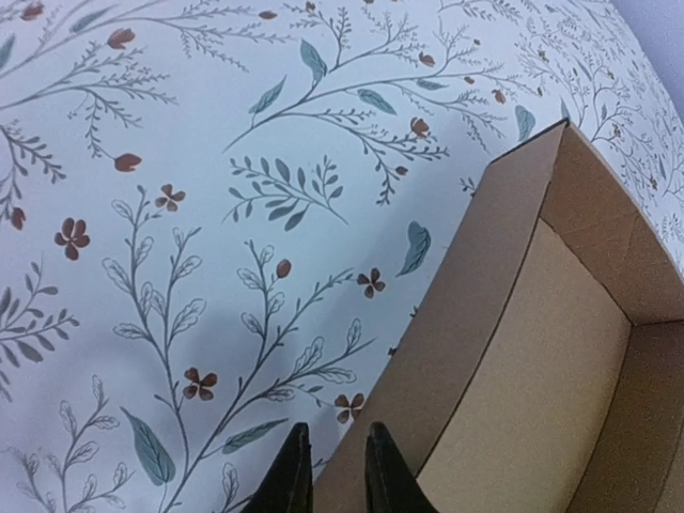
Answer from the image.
Along the gripper's pointing direction, the box @ [528, 394] lies ahead of the fingertips by 2 inches.
Relative to the jaws, the side-to-side position of the box @ [528, 394] is 4 inches to the right.
